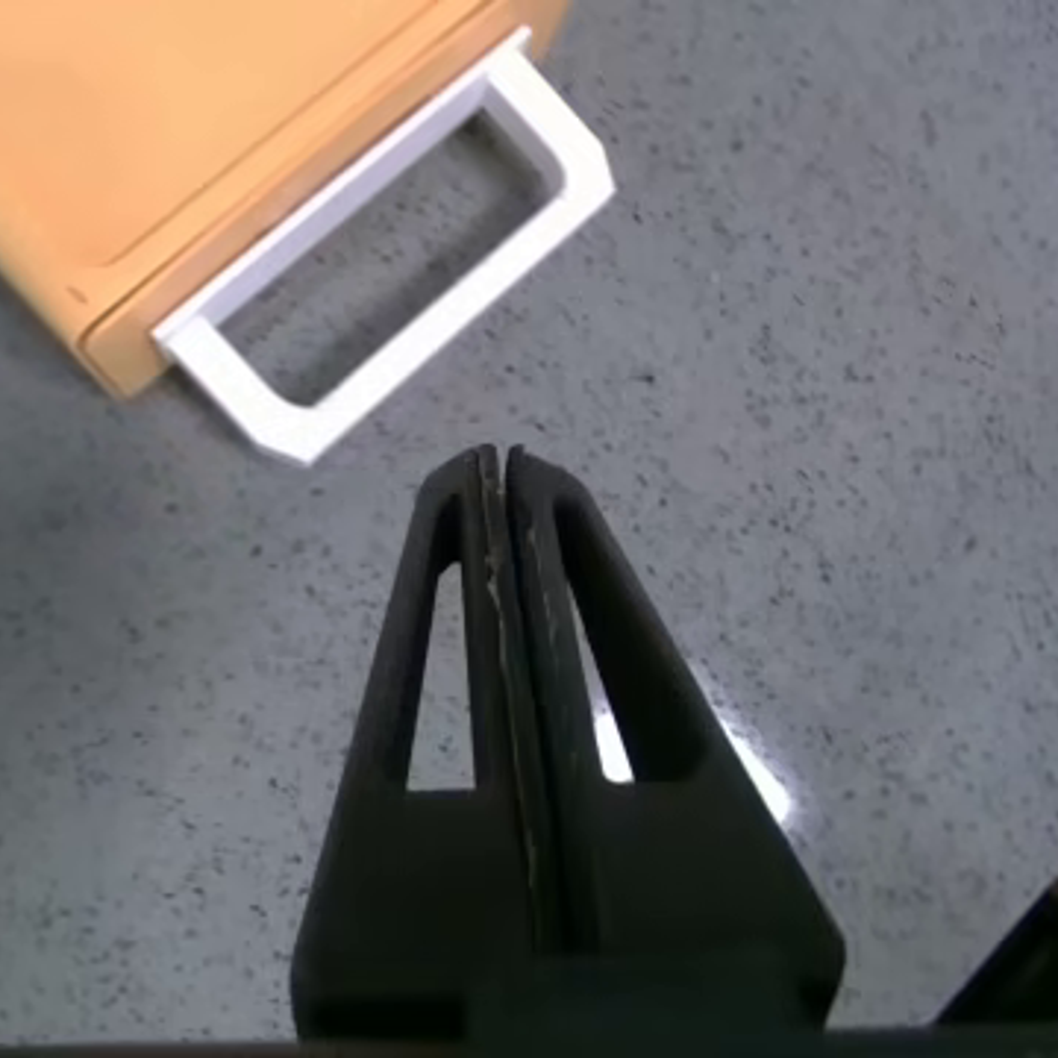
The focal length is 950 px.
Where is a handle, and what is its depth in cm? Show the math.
Pixel: (501, 89)
Endpoints: (222, 404), (572, 112)
Apparent size = √((572 - 222)² + (404 - 112)²) = 456 px
Physical size ≈ 14.4 cm
Depth = focal length · physical size / apparent size = 950 · 14.4 / 456 = 30.0 cm
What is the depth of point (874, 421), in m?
0.350
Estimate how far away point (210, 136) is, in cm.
25.5
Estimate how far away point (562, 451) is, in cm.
33.6
